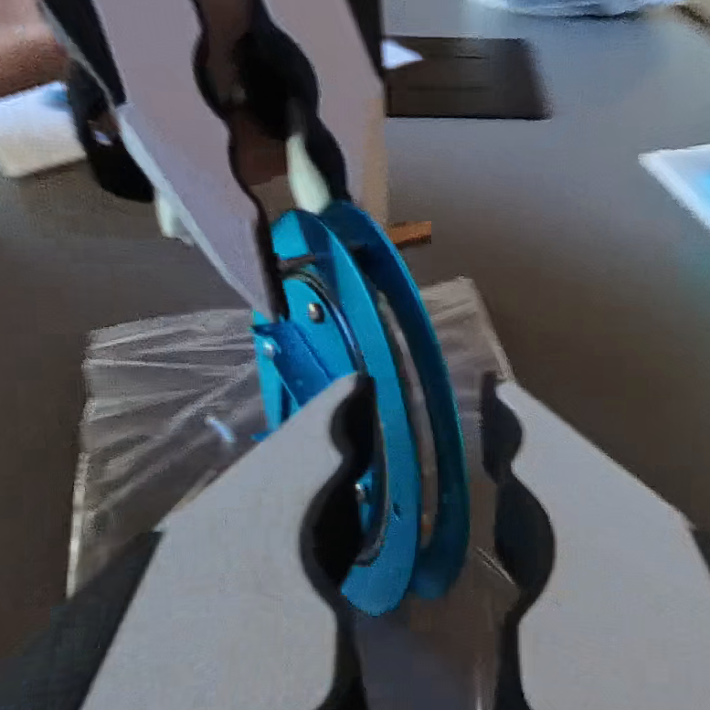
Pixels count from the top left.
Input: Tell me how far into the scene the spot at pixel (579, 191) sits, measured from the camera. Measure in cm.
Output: 43.1 centimeters.
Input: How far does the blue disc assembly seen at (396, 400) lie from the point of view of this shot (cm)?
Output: 16.9 centimeters.
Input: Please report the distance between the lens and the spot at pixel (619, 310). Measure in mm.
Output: 348 millimeters.
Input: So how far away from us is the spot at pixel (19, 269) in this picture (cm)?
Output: 39.4 centimeters.
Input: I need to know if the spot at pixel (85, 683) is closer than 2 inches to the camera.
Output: No.
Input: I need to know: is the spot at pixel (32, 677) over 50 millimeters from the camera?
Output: Yes.
